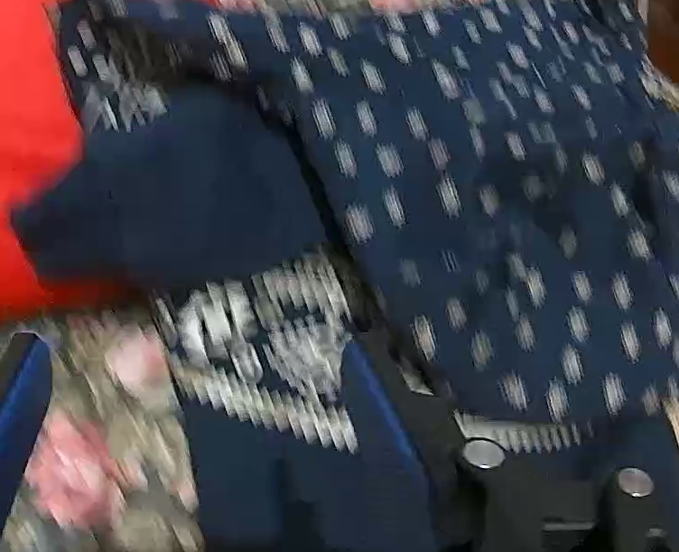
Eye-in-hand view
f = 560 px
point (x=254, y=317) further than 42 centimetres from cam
No.
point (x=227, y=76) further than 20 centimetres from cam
Yes.
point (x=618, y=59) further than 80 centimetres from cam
No.
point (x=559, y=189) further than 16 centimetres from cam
Yes.
